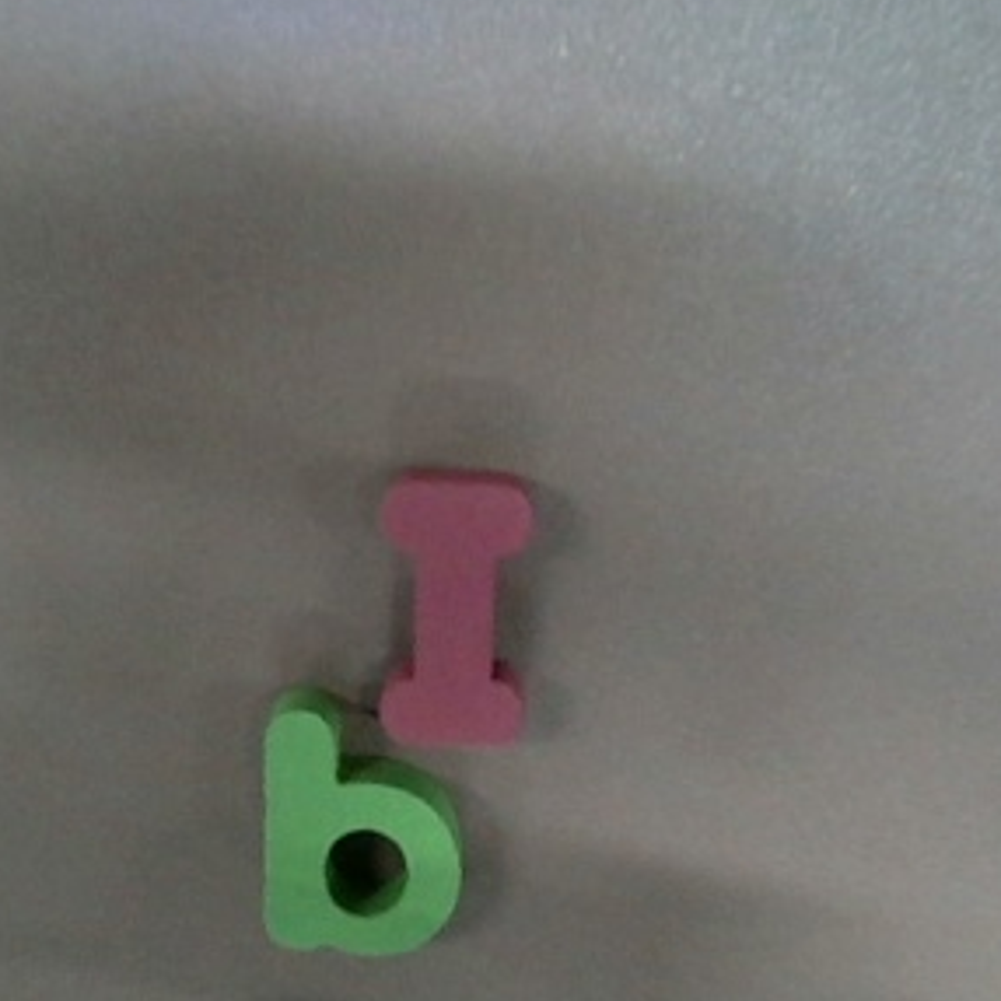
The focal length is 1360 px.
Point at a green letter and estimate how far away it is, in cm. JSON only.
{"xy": [362, 834], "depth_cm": 17.1}
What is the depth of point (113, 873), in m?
0.173
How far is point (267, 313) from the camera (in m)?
0.151
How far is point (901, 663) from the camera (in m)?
0.162
